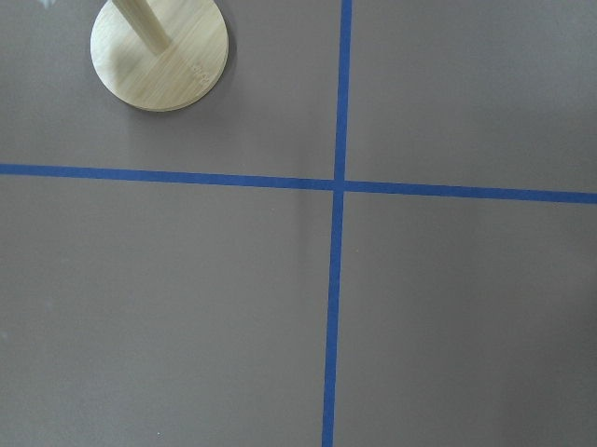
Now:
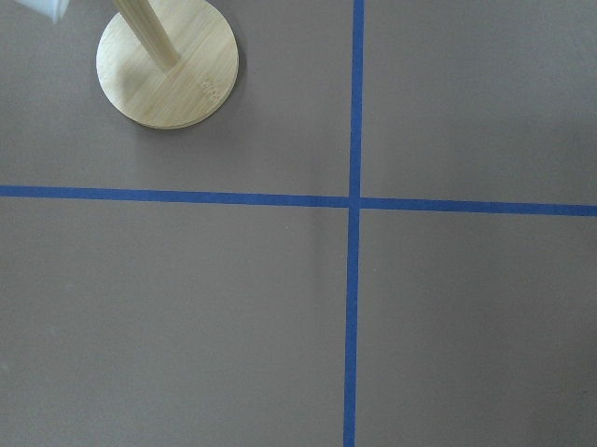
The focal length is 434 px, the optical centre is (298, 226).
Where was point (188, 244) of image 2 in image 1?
[178, 223]
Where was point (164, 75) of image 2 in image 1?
[156, 59]
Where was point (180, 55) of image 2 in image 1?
[171, 39]
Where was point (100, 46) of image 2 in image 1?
[94, 29]
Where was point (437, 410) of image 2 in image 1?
[414, 385]
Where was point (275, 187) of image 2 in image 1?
[263, 170]
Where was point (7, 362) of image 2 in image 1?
[6, 332]
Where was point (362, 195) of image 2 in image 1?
[346, 178]
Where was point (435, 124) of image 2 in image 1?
[419, 110]
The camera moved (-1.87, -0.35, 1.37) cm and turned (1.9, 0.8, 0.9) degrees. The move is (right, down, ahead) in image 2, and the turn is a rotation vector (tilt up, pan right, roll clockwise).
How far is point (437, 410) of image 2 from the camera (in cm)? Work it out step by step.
In image 1: (414, 385)
Lens distortion: small
With the camera's turn undone = (414, 385) rotated by (-1.9, -0.8, -0.9) degrees = (412, 399)
Parallax in x = 412 - 437 = -25 px
Pixels from centre = 412 - 298 = 114 px
Depth = (focal length * move right - pixels from centre * move ahead) / parallax = (434 * (-1.87) - 114 * 1.37) / (-25) = (-811.58 - 156.18) / (-25) = -967.76 / (-25) = 38.7 cm
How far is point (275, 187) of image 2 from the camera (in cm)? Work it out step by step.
In image 1: (263, 170)
Lens distortion: small
With the camera's turn undone = (263, 170) rotated by (-1.9, -0.8, -0.9) degrees = (256, 185)
Parallax in x = 256 - 275 = -19 px
Pixels from centre = 256 - 298 = -42 px
Depth = (focal length * move right - pixels from centre * move ahead) / parallax = (434 * (-1.87) - (-42) * 1.37) / (-19) = (-811.58 - (-57.54)) / (-19) = -754.04 / (-19) = 39.7 cm
